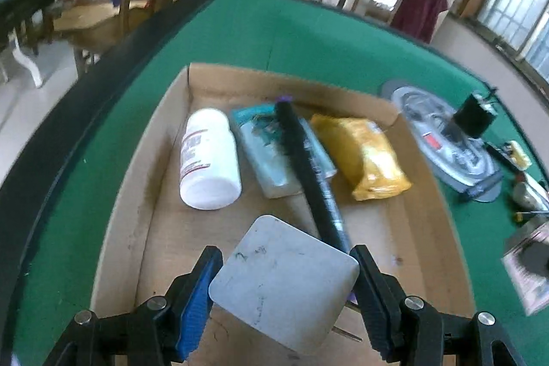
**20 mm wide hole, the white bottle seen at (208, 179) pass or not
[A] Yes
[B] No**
[B] No

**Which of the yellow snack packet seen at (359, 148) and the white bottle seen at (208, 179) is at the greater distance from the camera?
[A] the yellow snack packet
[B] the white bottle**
[A] the yellow snack packet

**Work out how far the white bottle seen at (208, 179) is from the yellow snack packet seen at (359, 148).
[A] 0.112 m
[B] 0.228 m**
[A] 0.112 m

